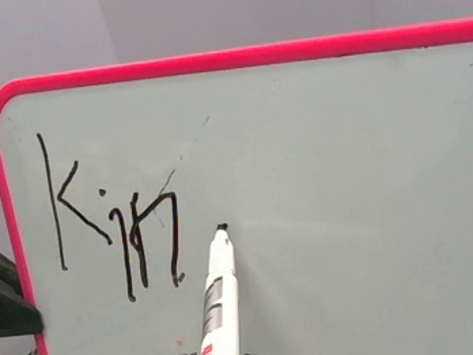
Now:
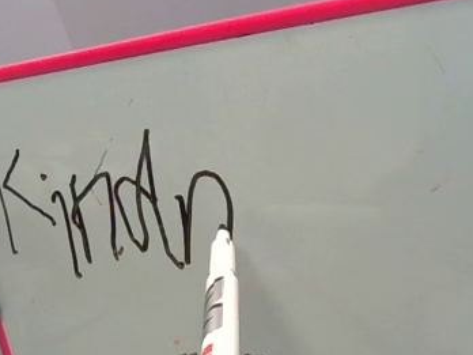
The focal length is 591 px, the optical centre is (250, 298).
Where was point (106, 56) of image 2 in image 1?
[184, 67]
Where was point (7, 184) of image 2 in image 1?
[62, 197]
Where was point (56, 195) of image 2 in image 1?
[115, 212]
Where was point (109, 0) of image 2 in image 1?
out of view
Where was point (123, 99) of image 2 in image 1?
[199, 116]
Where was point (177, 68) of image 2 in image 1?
[264, 86]
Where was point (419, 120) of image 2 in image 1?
out of view
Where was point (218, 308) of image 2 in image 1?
moved
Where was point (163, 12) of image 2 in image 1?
[208, 10]
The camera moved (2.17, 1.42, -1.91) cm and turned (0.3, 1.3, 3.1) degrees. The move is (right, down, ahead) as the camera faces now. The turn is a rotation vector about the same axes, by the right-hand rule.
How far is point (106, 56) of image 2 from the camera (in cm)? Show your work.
Same point in image 1: (184, 67)
Lens distortion: small
Corrected for the turn = (184, 67) rotated by (-0.3, -1.3, -3.1) degrees = (158, 74)
Parallax in x = 158 - 106 = 52 px
Pixels from centre = 158 - 250 = -92 px
Depth = (focal length * move right - pixels from centre * move ahead) / parallax = (591 * 2.17 - (-92) * (-1.91)) / 52 = (1282.47 - 175.72) / 52 = 1106.75 / 52 = 21.3 cm
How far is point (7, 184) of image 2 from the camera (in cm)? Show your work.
Same point in image 1: (62, 197)
Lens distortion: small
Corrected for the turn = (62, 197) rotated by (-0.3, -1.3, -3.1) degrees = (42, 210)
Parallax in x = 42 - 7 = 35 px
Pixels from centre = 42 - 250 = -208 px
Depth = (focal length * move right - pixels from centre * move ahead) / parallax = (591 * 2.17 - (-208) * (-1.91)) / 35 = (1282.47 - 397.28) / 35 = 885.19 / 35 = 25.3 cm
